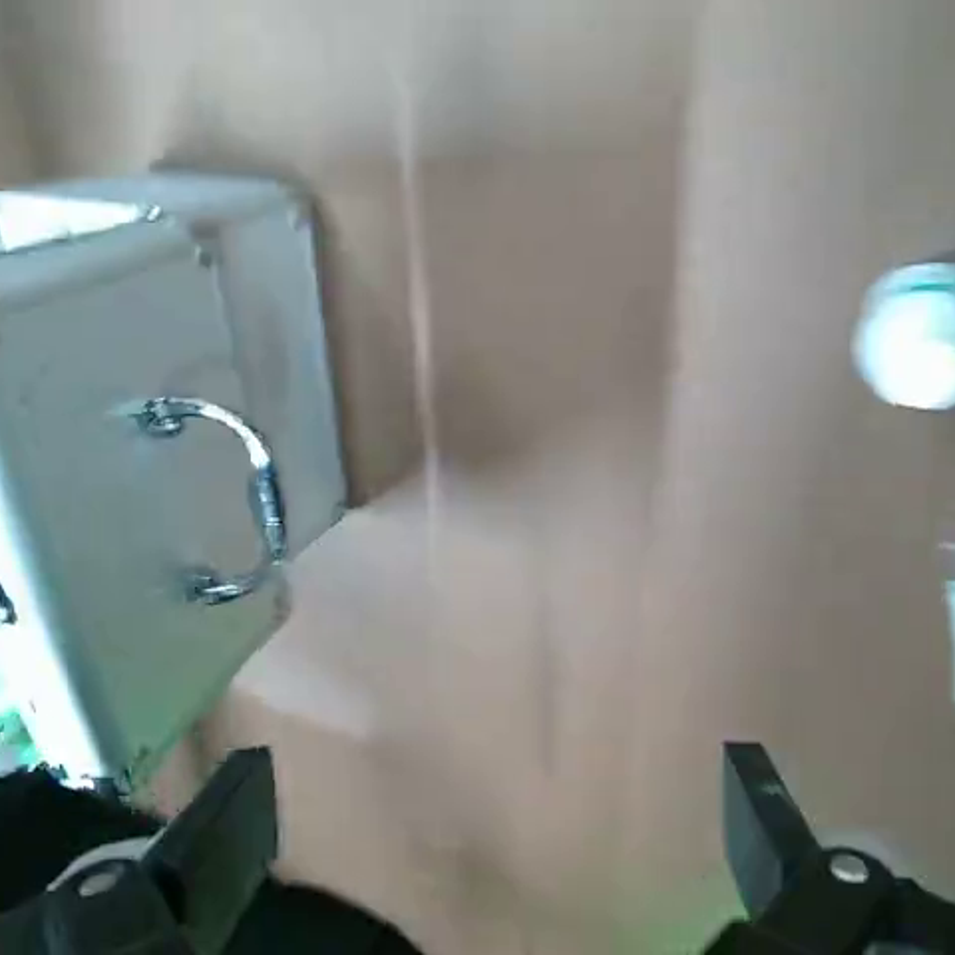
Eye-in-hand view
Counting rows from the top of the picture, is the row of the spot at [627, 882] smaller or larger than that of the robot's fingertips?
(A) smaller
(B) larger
(B)

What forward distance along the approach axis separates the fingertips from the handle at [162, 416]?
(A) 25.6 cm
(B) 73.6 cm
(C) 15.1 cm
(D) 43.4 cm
(A)

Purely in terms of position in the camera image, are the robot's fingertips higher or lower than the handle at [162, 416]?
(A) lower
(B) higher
(A)

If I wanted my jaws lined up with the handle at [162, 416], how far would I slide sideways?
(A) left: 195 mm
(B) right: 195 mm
(A)

